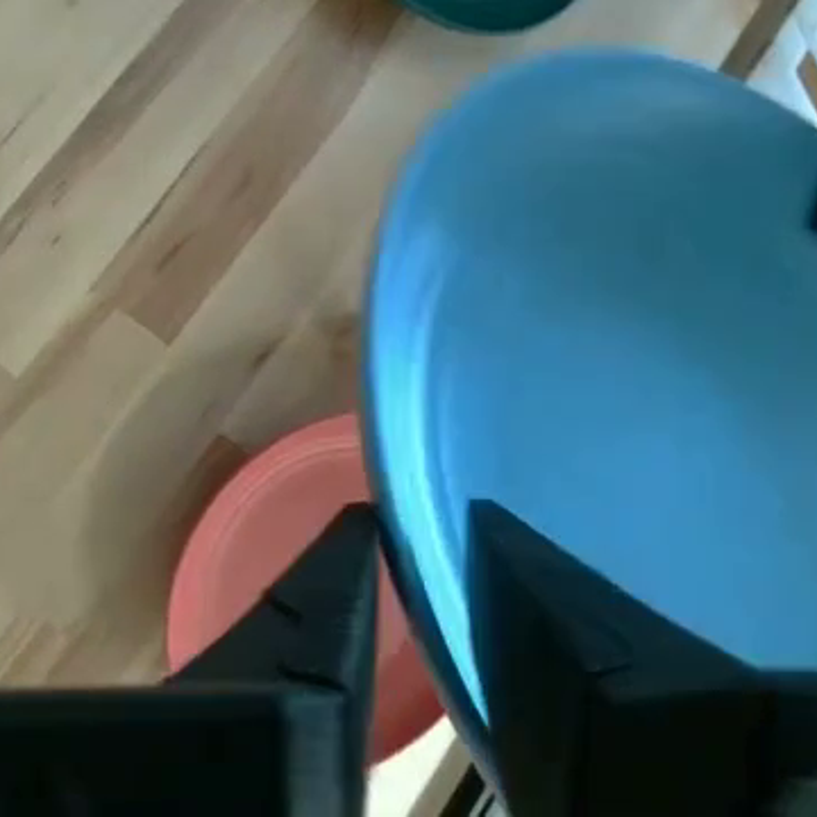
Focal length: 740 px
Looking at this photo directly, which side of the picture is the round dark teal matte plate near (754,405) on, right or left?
right

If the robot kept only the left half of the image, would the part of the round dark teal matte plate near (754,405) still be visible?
no

